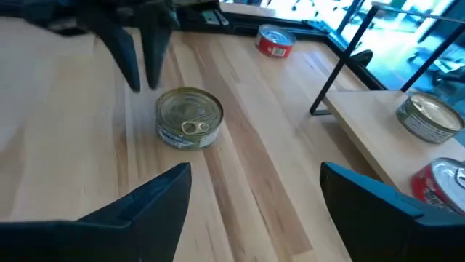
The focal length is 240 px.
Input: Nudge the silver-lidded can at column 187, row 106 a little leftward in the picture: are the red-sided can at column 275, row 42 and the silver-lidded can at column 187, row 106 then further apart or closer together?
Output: further apart
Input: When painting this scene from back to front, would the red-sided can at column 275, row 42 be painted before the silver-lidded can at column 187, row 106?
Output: yes
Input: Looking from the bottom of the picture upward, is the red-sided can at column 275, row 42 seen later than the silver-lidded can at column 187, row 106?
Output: yes
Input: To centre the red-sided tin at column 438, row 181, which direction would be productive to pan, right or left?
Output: right
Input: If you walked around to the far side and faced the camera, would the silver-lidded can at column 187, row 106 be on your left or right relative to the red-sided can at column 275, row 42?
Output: right
